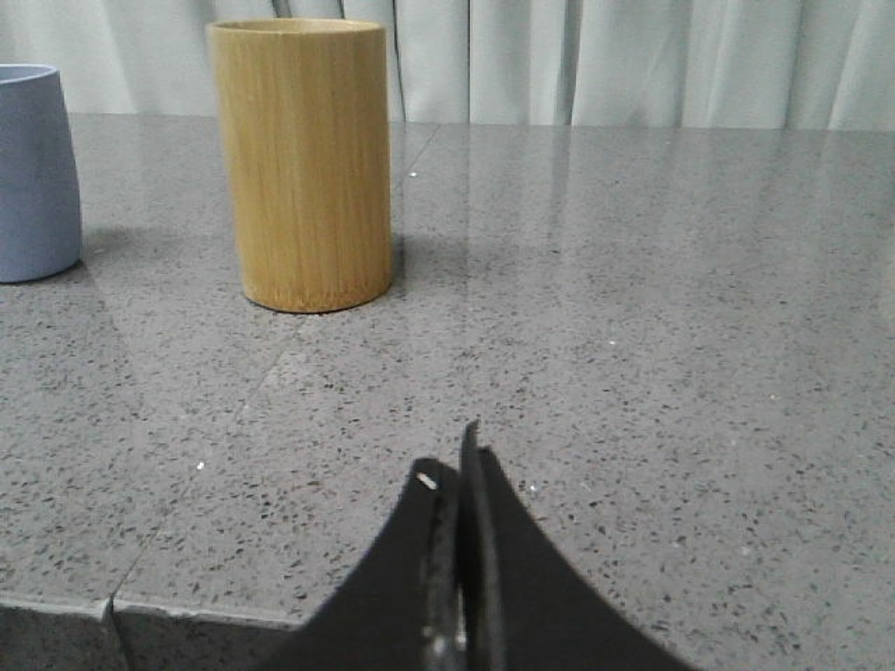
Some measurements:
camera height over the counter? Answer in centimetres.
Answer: 15.7
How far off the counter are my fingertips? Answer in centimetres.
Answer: 7.5
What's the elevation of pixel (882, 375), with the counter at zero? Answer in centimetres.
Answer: 0.0
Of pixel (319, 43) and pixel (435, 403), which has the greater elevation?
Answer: pixel (319, 43)
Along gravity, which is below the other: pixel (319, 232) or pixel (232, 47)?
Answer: pixel (319, 232)
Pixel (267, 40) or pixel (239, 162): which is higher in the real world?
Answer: pixel (267, 40)
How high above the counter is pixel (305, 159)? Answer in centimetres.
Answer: 7.8
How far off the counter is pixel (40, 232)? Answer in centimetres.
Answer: 2.8
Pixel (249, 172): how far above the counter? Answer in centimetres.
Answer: 7.1
